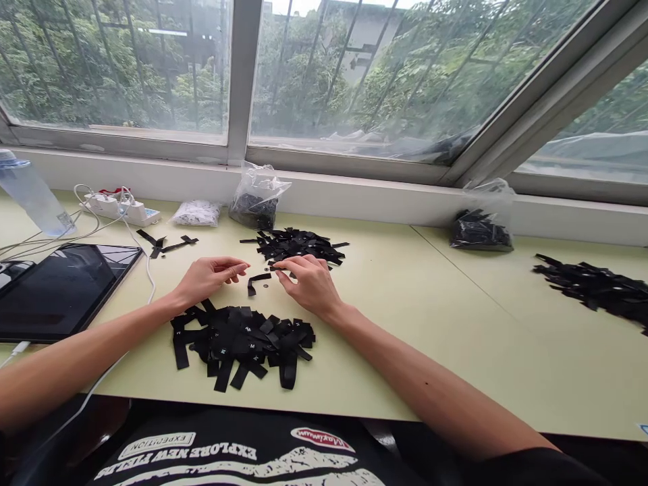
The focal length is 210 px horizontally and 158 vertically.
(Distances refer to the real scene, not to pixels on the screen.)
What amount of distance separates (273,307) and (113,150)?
723 mm

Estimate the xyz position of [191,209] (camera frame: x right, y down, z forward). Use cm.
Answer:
(-33.4, -11.4, 47.4)

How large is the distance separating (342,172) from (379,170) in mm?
111

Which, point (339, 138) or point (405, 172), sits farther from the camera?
point (339, 138)

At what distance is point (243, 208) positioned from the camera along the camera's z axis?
0.46 metres

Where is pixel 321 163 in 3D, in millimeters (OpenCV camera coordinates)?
(-10, -330, 692)

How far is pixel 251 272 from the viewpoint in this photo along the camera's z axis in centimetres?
40.7

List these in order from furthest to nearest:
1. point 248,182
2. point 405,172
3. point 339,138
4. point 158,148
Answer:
1. point 339,138
2. point 405,172
3. point 158,148
4. point 248,182

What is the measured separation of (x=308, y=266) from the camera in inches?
14.61

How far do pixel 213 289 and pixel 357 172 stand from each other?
2.156 feet

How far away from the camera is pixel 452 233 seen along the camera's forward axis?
2.549 ft

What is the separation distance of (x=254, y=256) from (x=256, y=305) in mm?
142

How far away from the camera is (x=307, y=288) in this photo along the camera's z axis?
35.3cm

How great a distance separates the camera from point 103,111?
2445 millimetres

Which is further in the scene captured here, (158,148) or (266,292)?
(158,148)

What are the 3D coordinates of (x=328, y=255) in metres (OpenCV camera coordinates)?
(0.008, 0.037, 0.521)

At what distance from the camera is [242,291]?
1.200 feet

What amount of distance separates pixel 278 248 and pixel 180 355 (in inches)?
12.63

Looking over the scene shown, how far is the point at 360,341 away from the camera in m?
0.34

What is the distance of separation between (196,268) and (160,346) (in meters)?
0.15

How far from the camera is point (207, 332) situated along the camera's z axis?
0.28 meters

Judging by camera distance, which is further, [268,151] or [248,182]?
[268,151]

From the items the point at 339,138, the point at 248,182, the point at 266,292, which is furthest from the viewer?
the point at 339,138
